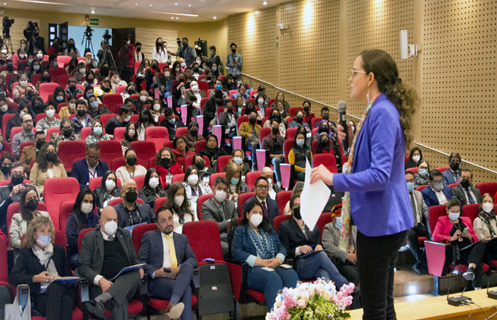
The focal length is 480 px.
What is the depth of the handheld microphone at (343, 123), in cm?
186.0
